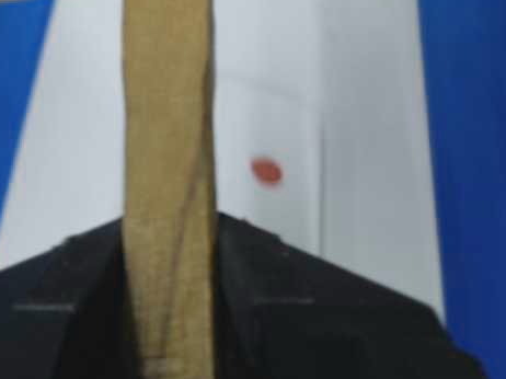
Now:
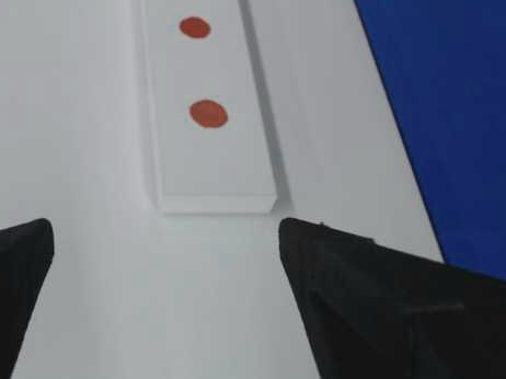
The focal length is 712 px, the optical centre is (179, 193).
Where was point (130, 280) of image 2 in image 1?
out of view
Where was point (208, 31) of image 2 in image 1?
hidden
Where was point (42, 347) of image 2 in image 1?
out of view
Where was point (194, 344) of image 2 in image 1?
out of view
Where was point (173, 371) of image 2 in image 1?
out of view
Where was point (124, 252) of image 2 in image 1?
out of view
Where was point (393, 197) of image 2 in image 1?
out of view
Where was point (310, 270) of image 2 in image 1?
on the gripper
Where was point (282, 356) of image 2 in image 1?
out of view
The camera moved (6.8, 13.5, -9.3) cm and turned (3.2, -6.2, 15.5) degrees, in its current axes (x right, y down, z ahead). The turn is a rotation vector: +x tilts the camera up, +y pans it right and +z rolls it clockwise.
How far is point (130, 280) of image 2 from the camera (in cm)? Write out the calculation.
Match in image 1: out of view, so can't triangulate
Estimated depth ≈ 32.8 cm
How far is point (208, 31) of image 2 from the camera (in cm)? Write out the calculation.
Match in image 1: hidden, so can't triangulate
Estimated depth ≈ 39.5 cm
